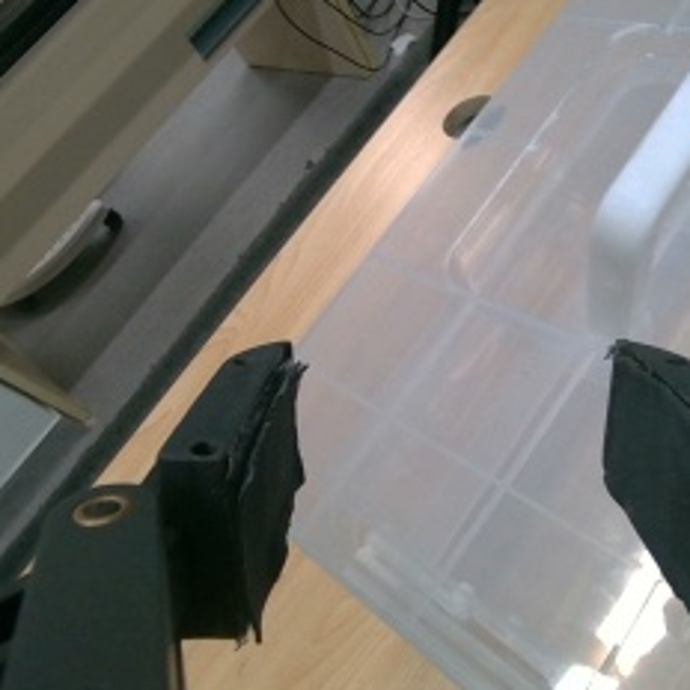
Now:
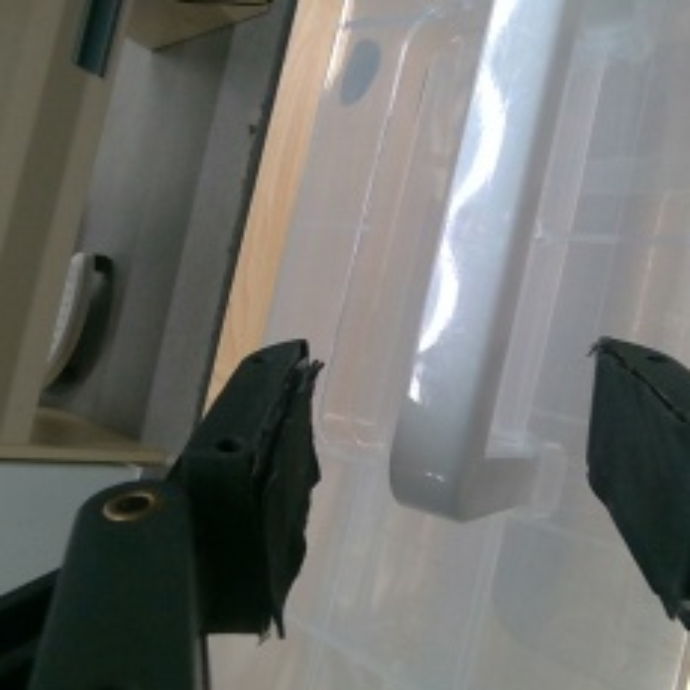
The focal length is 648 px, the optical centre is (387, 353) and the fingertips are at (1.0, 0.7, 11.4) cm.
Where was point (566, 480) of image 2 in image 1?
[569, 489]
